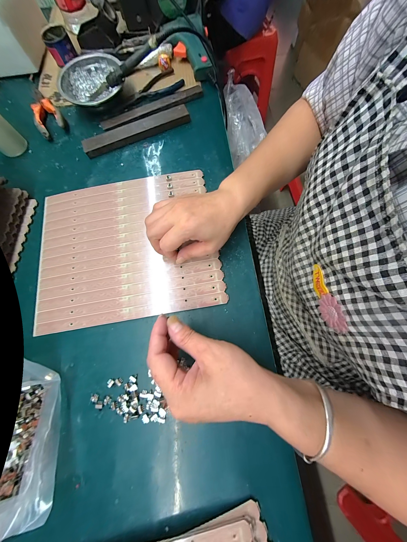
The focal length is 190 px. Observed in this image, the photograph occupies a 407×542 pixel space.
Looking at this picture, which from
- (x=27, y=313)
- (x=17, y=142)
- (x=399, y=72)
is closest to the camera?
(x=399, y=72)

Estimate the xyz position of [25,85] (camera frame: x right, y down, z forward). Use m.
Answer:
(-0.392, -0.409, 0.410)

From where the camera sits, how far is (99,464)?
8.93 inches

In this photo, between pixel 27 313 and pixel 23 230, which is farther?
pixel 23 230

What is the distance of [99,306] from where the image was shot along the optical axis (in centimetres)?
27.3

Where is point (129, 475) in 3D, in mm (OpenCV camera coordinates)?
(-88, 242, 222)

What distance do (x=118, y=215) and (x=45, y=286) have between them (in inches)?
6.20

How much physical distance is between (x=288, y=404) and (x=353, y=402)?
100mm

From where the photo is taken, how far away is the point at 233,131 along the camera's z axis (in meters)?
0.59

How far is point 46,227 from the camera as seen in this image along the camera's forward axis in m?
0.32

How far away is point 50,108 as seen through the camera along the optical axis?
0.37 m

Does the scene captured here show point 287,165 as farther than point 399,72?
Yes

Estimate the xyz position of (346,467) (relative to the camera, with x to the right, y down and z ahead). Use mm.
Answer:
(122, 169, 160)

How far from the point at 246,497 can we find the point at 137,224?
0.38 meters

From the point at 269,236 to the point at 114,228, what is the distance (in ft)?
1.01

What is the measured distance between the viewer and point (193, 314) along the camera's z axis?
26.8cm

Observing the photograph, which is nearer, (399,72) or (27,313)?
(399,72)

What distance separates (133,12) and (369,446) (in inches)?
32.43

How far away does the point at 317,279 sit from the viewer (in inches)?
8.12

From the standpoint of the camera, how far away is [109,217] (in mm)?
314

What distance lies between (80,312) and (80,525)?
23.8 centimetres

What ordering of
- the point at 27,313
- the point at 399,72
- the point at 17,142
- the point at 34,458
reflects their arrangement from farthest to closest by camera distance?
the point at 17,142 > the point at 27,313 > the point at 34,458 > the point at 399,72

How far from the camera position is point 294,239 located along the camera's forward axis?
0.785 feet
